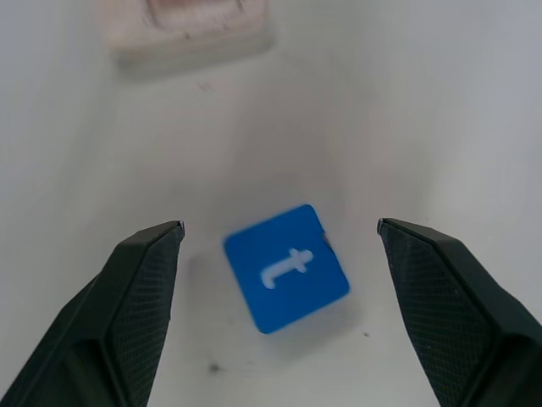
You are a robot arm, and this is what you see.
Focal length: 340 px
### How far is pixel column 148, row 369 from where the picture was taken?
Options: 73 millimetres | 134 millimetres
73 millimetres

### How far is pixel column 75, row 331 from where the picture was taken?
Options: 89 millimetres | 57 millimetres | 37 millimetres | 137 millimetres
57 millimetres

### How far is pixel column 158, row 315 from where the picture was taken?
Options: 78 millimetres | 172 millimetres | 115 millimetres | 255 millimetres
78 millimetres

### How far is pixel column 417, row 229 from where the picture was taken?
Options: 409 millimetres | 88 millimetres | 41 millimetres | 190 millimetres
88 millimetres

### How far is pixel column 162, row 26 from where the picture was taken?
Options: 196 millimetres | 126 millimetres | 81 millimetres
126 millimetres

